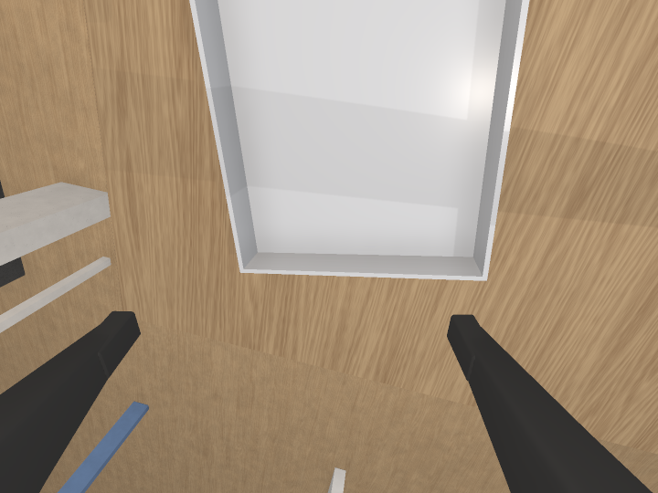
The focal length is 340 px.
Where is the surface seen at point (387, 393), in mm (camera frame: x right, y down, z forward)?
(281, 716, 1649)

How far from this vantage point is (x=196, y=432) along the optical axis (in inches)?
80.15

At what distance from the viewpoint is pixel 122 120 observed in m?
0.391

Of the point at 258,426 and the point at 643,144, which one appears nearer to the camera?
the point at 643,144

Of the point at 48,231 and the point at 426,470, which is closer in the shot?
the point at 48,231

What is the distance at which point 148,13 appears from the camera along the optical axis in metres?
0.340

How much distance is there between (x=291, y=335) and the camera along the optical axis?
480mm

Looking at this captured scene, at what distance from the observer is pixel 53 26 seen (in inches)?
47.27

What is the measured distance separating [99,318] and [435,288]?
1929mm

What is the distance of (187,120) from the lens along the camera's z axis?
0.378 meters

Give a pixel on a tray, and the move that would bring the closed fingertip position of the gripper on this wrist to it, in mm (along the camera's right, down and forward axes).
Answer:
(362,131), offset (45, -144, 238)

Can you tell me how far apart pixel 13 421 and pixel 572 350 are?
0.508m

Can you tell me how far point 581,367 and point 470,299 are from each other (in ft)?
0.550

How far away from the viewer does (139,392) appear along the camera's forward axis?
1.970 metres

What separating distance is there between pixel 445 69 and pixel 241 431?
2142 mm

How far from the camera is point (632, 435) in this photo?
45.1 centimetres

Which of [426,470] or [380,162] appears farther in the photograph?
[426,470]

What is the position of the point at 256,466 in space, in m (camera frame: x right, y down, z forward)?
(-0.443, 1.340, 2.072)
